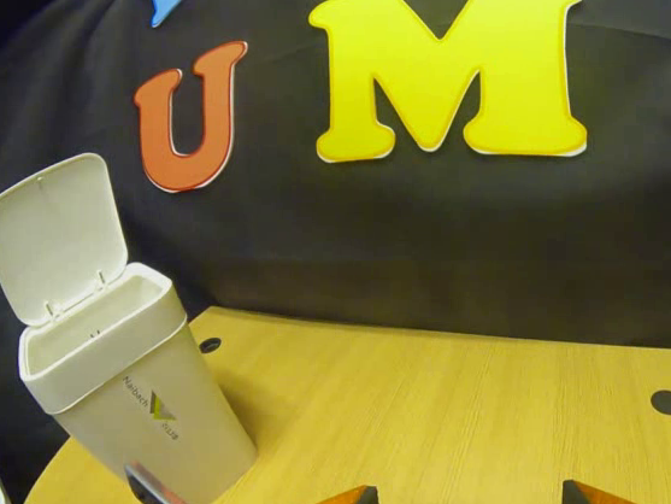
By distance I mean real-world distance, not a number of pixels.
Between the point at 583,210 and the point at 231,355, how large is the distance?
668 mm

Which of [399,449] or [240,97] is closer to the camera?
[399,449]

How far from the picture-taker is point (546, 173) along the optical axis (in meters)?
0.426

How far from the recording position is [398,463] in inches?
15.67

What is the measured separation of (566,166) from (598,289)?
21.2cm

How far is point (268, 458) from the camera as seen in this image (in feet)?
1.484

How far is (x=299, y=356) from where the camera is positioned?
2.199 feet

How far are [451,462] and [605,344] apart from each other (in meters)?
0.349

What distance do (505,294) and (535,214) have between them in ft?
0.504

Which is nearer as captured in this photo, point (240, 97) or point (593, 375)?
point (593, 375)

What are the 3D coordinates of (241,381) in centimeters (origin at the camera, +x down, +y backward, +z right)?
(24.1, -63.4, -17.8)

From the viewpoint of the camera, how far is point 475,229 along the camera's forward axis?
50.5cm

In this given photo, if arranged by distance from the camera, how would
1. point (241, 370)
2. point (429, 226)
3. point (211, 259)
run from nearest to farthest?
point (429, 226)
point (241, 370)
point (211, 259)

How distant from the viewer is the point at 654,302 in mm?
412

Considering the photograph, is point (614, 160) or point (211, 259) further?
point (211, 259)

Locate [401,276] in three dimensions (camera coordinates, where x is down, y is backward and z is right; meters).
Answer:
(0.044, -0.597, 0.103)

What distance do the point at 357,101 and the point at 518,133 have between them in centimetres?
22.4

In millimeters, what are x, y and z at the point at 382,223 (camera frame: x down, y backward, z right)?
(-47, -569, 68)

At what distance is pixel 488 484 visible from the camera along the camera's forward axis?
332mm

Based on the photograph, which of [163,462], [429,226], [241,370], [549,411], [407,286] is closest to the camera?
[163,462]

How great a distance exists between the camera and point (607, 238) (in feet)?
1.362

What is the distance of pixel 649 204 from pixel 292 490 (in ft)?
2.019

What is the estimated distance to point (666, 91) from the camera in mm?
306
